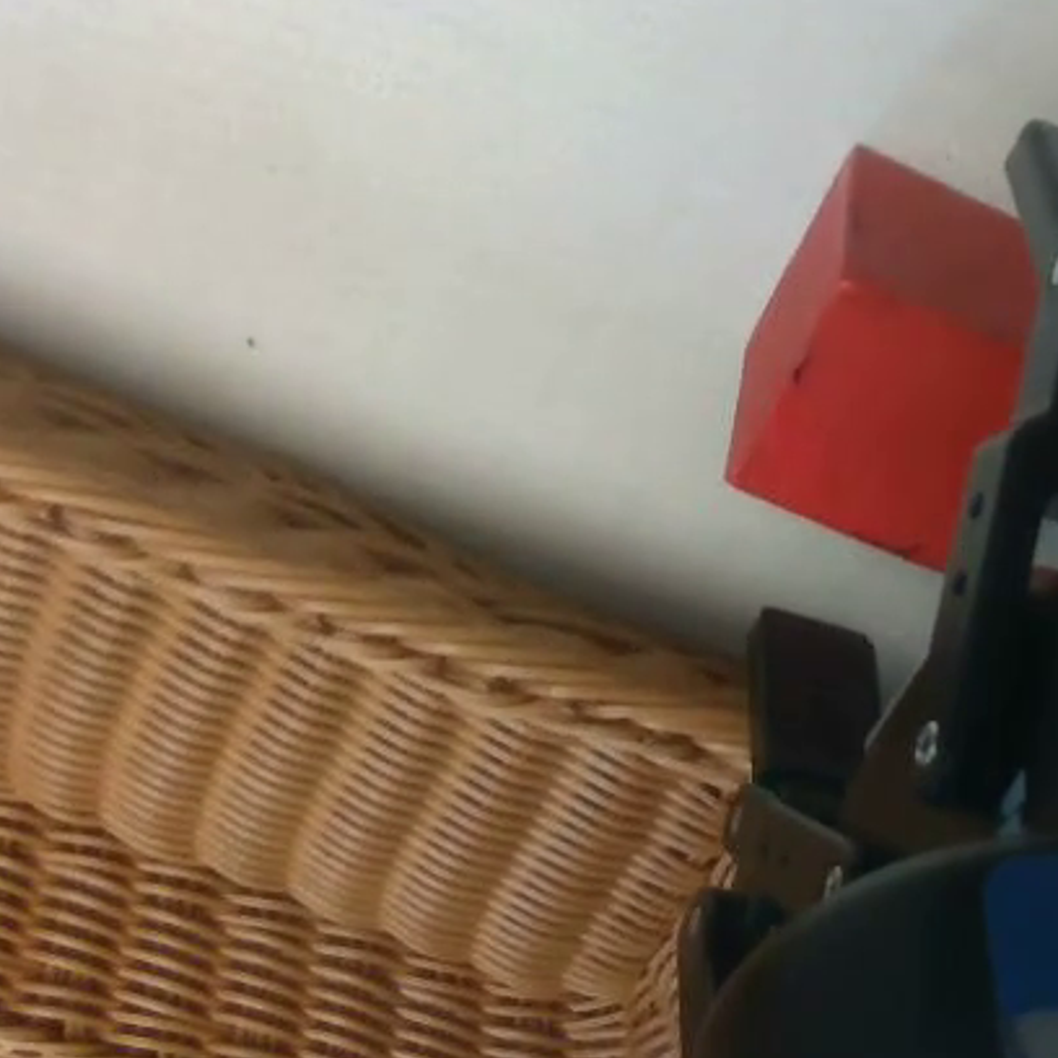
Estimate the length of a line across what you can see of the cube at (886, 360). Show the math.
True size ~ 6.5 cm
Edge pixels: (816, 519), (961, 195)
Apparent size = sqrt((961 - 816)**2 + (519 - 195)**2) = 355 px
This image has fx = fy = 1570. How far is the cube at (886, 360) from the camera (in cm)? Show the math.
Depth = focal length * true size / apparent size = 1570 * 6.5 / 355 = 28.7 cm
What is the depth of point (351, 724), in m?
0.385
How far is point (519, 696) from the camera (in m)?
0.310
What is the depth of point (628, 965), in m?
0.435
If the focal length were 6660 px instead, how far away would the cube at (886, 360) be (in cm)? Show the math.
Depth = focal length * true size / apparent size = 6660 * 6.5 / 355 = 121.9 cm
